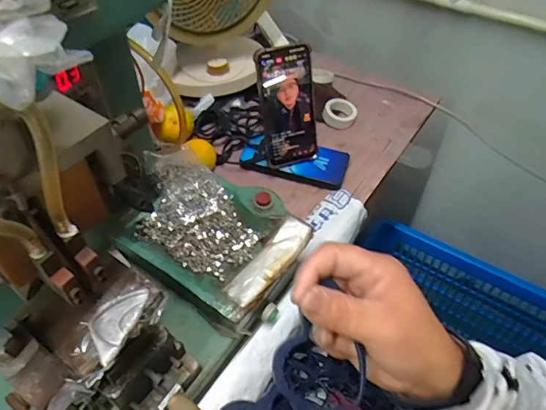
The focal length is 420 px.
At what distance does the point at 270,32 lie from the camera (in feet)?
2.72

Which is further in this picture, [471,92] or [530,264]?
[530,264]

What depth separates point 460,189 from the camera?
1071 mm

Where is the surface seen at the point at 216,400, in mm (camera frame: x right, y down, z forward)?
(-59, 201, 430)

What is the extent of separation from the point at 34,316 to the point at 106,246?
20.1cm

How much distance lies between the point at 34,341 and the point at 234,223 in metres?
0.27

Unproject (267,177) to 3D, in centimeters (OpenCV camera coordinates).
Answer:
(-1.0, -4.3, 64.9)

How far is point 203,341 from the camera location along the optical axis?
436mm

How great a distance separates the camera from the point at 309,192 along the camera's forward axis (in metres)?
0.63

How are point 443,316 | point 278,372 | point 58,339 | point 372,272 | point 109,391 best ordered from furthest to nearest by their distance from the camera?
point 443,316, point 109,391, point 58,339, point 372,272, point 278,372

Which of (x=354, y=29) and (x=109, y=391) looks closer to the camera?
(x=109, y=391)

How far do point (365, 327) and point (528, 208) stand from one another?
0.96m

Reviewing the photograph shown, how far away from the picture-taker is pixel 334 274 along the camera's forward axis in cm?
26.4

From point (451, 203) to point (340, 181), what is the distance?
63.3cm

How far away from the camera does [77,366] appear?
279 mm

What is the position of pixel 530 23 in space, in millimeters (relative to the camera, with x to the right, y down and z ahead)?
(461, -327, 796)

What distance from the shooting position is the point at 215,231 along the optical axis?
50.3cm

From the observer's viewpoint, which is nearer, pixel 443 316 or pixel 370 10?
pixel 370 10

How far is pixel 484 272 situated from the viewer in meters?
0.96

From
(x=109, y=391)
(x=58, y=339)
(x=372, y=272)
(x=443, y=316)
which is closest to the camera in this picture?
(x=372, y=272)

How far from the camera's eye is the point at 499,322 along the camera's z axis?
102.6 cm

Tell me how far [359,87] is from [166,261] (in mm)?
536

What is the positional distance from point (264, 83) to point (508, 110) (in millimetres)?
662
